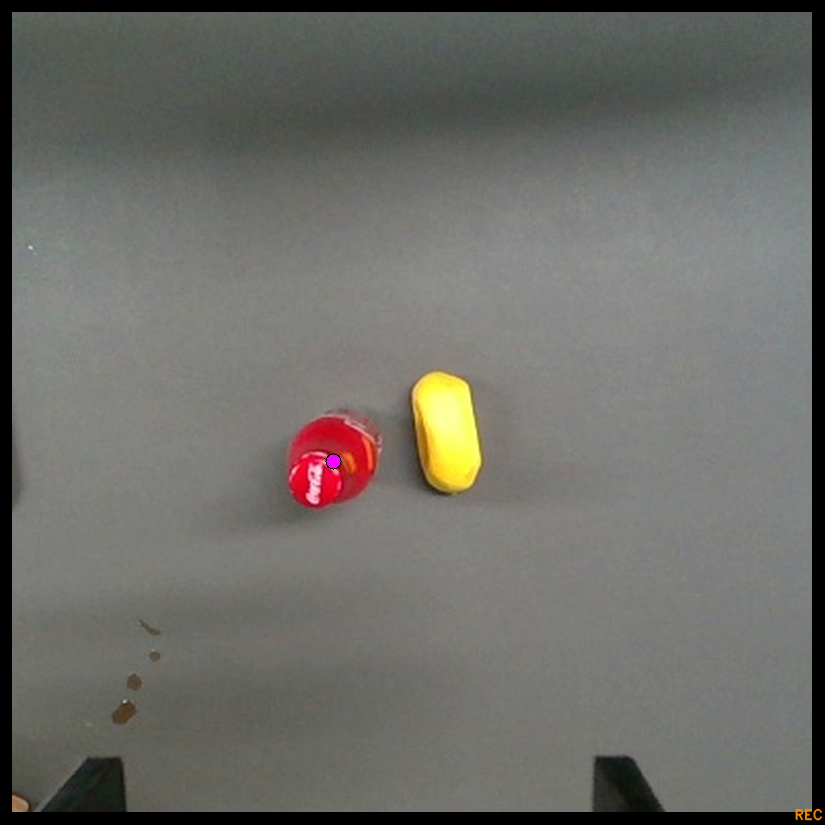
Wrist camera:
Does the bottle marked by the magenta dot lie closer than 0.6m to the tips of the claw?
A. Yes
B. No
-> A. Yes
